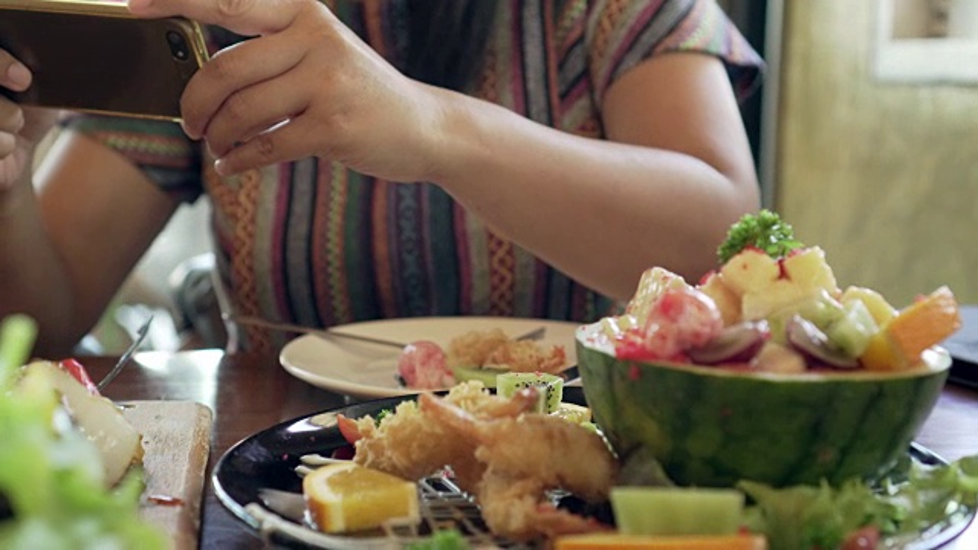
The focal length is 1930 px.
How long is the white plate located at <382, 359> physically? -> 207 mm
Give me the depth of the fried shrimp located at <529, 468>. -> 887 mm
